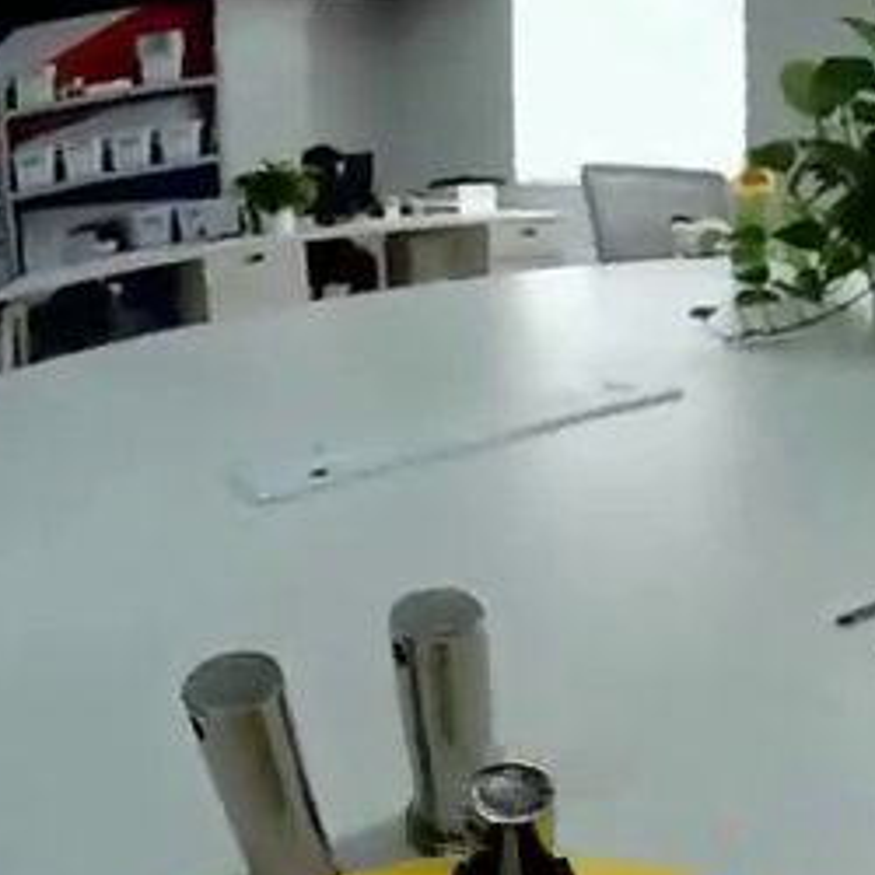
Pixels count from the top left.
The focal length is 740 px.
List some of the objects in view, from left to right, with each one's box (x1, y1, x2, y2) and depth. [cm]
1. white storage bin: [14, 144, 60, 192]; 370.1 cm
2. white storage bin: [60, 133, 105, 182]; 385.6 cm
3. white storage bin: [108, 126, 154, 175]; 401.8 cm
4. white storage bin: [130, 206, 175, 248]; 430.9 cm
5. white storage bin: [136, 32, 186, 84]; 392.3 cm
6. white storage bin: [158, 119, 206, 164]; 420.8 cm
7. green potted plant: [234, 161, 318, 234]; 296.0 cm
8. gray office chair: [581, 164, 735, 262]; 153.9 cm

